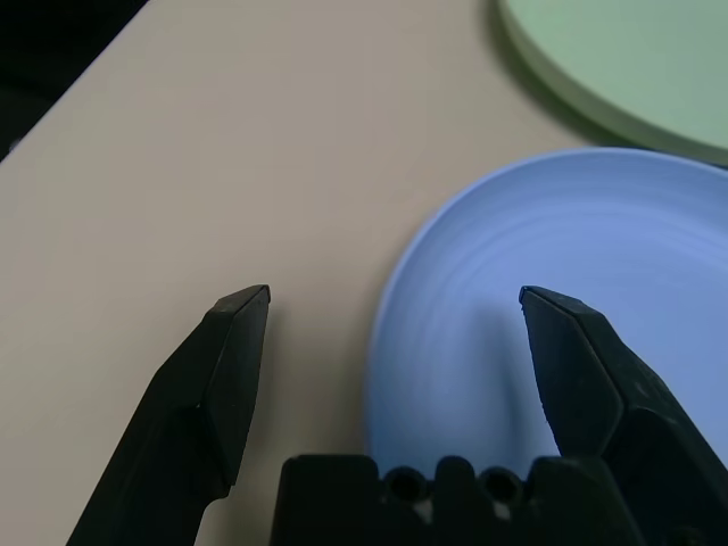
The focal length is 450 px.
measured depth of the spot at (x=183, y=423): 7.7 cm
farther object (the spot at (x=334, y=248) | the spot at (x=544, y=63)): the spot at (x=544, y=63)
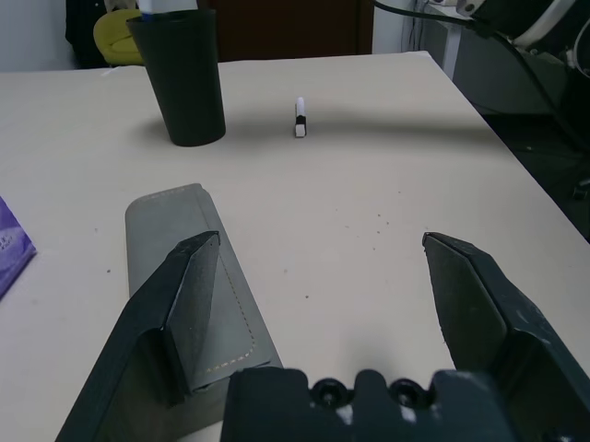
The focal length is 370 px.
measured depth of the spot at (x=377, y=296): 19.6 cm
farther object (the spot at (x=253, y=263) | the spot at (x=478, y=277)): the spot at (x=253, y=263)
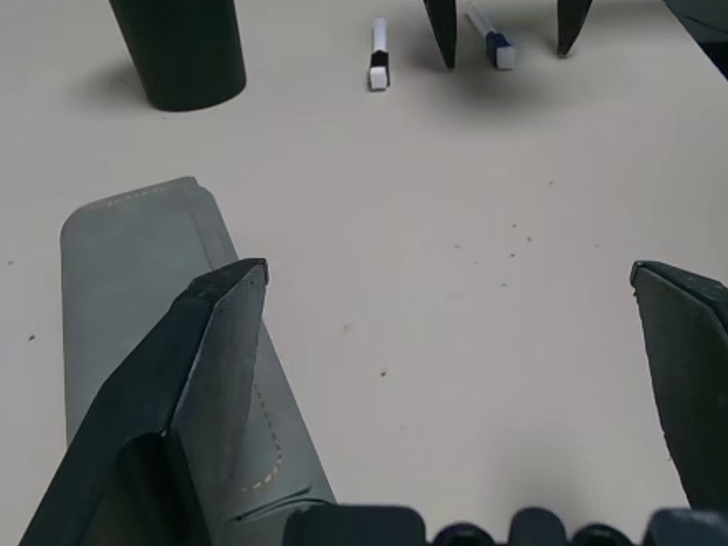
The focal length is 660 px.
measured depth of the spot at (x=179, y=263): 21.8 cm
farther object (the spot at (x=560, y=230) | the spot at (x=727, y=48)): the spot at (x=727, y=48)
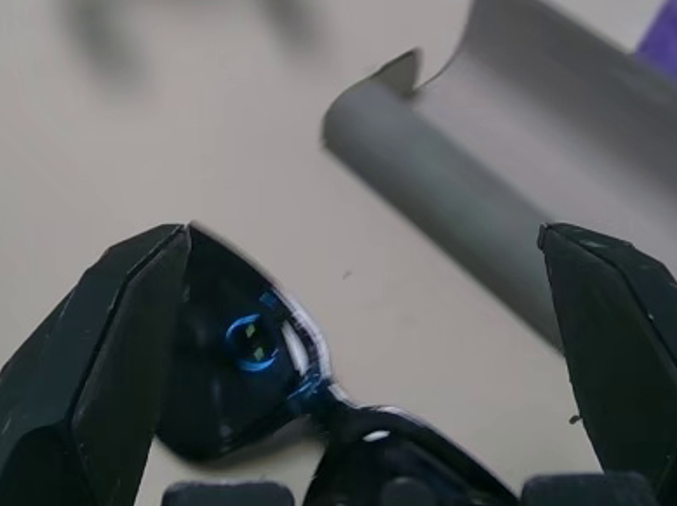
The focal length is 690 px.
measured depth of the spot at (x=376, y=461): 17.7 cm
